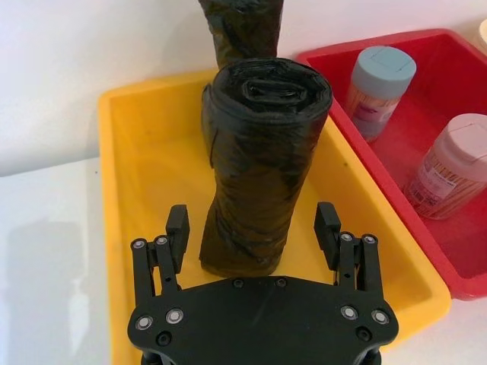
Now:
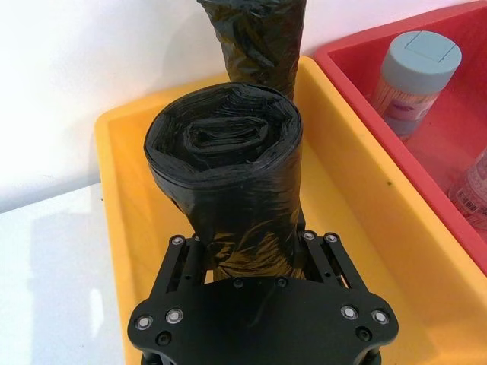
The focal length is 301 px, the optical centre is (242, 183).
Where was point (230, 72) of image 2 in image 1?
[219, 61]
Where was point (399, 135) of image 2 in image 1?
[365, 136]
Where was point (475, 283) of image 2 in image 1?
[406, 243]
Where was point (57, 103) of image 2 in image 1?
[64, 79]
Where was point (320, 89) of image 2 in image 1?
hidden
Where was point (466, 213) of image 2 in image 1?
[416, 203]
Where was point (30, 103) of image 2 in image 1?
[40, 75]
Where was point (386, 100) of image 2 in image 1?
[354, 103]
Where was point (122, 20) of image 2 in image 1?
[130, 11]
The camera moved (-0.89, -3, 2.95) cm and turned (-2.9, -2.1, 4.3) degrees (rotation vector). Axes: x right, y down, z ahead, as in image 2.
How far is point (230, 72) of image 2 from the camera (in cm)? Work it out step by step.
Same point in image 1: (219, 61)
Lens distortion: small
Without the rotation = (219, 61) rotated by (2.9, 2.1, -4.3) degrees = (220, 45)
Disparity in y = 45 − 72 = -27 px
Pixels from centre = 45 − 183 = -138 px
Depth = (focal length × move down − pixels from centre × move ahead) / disparity = (301 × (-3) − (-138) × 2.95) / (-27) = (-903 − (-407.1)) / (-27) = -495.9 / (-27) = 18.4 cm
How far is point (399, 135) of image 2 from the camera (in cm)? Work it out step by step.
Same point in image 1: (365, 136)
Lens distortion: small
Without the rotation = (365, 136) rotated by (2.9, 2.1, -4.3) degrees = (375, 110)
Disparity in y = 110 − 135 = -25 px
Pixels from centre = 110 − 183 = -73 px
Depth = (focal length × move down − pixels from centre × move ahead) / disparity = (301 × (-3) − (-73) × 2.95) / (-25) = (-903 − (-215.35)) / (-25) = -687.65 / (-25) = 27.5 cm
